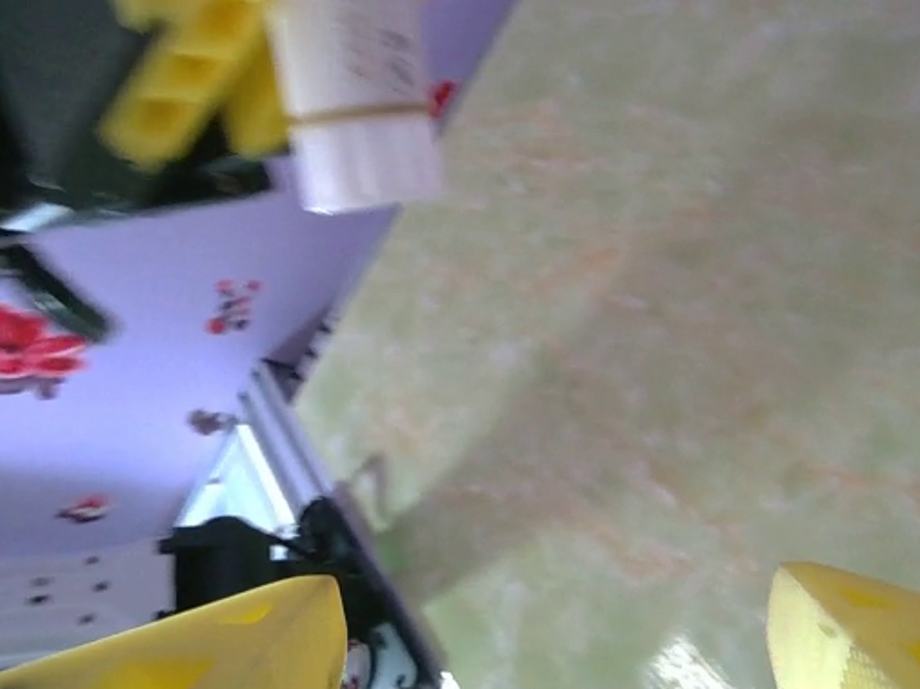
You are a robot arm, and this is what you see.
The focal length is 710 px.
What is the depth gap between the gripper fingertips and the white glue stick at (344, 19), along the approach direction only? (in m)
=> 0.055 m.
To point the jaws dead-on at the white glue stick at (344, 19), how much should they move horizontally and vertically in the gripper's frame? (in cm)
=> 3.4 cm to the left; 6.9 cm up.
